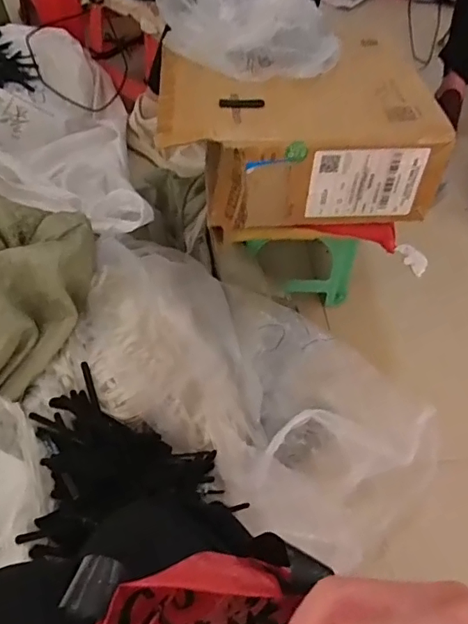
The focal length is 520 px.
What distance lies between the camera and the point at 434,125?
2.344 ft

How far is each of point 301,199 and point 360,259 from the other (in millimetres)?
420

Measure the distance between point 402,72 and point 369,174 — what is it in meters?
0.206

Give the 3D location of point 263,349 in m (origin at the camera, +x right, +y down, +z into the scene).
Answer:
(0.045, 0.058, 0.787)

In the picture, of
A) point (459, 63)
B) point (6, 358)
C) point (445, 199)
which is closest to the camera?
point (6, 358)

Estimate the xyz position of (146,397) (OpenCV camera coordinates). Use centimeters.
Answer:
(-12.2, 11.9, 70.7)

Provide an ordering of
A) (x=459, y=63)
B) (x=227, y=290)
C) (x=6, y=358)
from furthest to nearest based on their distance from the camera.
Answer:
(x=459, y=63)
(x=227, y=290)
(x=6, y=358)

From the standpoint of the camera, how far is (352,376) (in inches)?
30.97

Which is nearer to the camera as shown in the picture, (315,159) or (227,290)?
(315,159)

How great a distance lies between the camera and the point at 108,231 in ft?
2.855

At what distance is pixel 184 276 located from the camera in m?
0.798

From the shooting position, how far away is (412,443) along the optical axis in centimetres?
72.9

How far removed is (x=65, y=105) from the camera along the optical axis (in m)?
1.195

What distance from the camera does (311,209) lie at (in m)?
0.766

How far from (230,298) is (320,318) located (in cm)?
22.0

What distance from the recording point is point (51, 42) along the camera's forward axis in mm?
1202

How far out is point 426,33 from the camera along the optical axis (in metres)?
1.664

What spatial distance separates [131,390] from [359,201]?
0.419 metres

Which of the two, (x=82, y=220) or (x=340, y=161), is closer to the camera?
(x=340, y=161)

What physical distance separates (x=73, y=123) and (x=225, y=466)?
931mm

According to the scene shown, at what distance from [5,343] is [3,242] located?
0.529 feet

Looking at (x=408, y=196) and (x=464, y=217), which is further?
(x=464, y=217)

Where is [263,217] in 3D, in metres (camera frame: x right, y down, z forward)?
(0.042, -0.135, 0.767)
